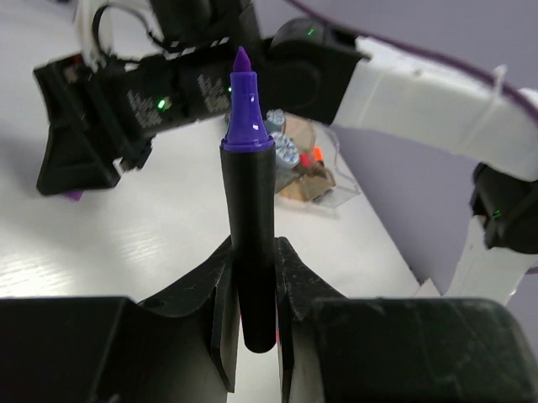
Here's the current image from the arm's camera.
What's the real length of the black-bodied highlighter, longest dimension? 10 cm
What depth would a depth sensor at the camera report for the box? 56 cm
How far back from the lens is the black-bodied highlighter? 10 cm
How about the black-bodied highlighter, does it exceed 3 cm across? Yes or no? no
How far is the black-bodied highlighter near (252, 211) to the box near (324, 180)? 47 cm
